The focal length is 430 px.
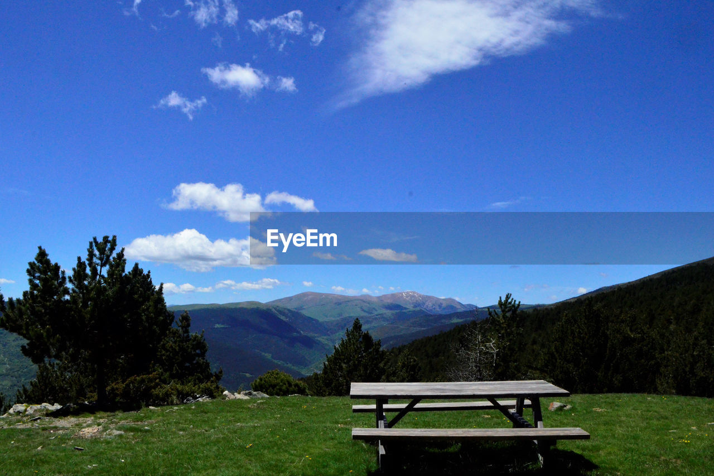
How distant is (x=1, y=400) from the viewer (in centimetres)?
3800

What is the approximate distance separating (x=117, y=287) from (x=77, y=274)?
185 cm

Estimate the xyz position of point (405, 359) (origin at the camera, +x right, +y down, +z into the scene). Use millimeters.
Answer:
(5132, 12786, 45375)

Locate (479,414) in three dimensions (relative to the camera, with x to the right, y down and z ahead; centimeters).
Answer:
(381, 548, 1341)

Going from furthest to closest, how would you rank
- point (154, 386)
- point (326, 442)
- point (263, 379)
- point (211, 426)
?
point (263, 379) → point (154, 386) → point (211, 426) → point (326, 442)

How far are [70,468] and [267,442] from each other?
12.7ft

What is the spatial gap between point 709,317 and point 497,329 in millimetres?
27102

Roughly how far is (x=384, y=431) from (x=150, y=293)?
26.3m

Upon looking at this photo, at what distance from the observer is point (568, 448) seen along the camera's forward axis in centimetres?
882

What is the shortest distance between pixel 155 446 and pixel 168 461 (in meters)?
1.72

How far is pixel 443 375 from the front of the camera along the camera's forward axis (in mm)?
60469

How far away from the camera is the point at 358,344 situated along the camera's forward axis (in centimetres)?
3725

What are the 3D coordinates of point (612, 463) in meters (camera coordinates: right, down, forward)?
(4.72, 4.17, 7.99)

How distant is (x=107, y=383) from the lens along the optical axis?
2656cm

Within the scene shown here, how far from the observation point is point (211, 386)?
24844mm

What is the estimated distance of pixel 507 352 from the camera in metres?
31.2

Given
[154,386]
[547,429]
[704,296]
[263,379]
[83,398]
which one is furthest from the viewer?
[704,296]

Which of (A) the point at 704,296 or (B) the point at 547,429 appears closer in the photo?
(B) the point at 547,429

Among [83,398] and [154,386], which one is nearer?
[154,386]

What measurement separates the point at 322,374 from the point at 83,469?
3243 cm

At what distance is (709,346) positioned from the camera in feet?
86.1

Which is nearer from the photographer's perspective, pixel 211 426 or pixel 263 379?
pixel 211 426

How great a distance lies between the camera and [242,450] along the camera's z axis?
9234mm
